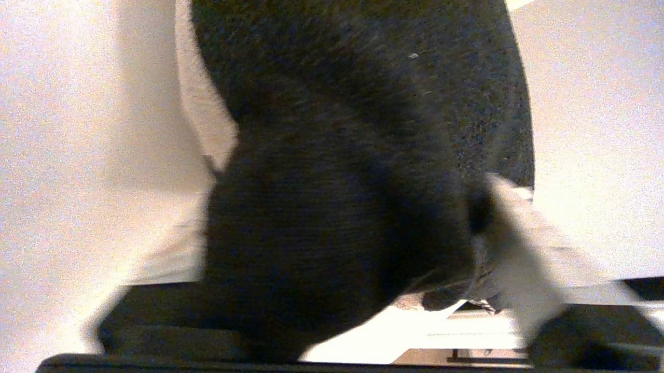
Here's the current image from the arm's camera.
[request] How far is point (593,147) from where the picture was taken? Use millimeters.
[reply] roughly 504 mm
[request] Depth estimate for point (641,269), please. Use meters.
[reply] roughly 0.457 m
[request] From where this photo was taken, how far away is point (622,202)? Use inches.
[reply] roughly 18.8 in
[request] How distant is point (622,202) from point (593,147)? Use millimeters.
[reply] roughly 88 mm
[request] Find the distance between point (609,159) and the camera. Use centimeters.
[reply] roughly 49.2 cm
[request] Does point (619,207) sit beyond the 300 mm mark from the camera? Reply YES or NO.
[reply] YES
